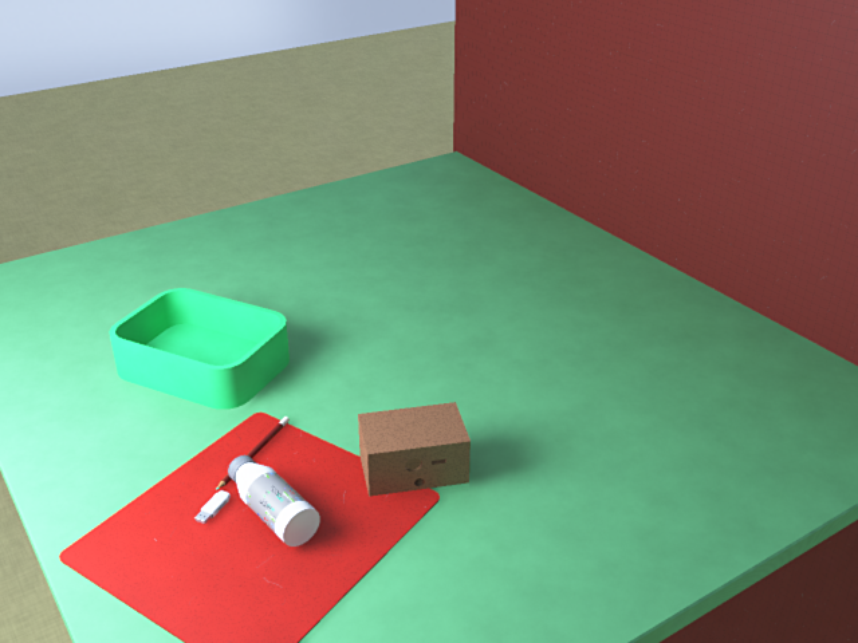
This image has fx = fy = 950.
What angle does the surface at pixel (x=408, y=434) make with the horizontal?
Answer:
about 0°
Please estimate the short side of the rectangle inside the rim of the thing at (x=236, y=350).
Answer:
about 0.134m
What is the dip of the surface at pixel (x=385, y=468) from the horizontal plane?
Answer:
about 90°
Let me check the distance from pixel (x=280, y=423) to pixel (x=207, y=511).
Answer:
about 0.161m
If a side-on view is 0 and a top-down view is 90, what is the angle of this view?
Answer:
about 31°
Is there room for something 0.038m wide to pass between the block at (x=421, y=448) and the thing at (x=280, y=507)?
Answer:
yes
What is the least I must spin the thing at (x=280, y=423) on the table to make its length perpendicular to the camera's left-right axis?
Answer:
about 26°
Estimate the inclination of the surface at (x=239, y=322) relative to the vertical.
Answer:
about 0°
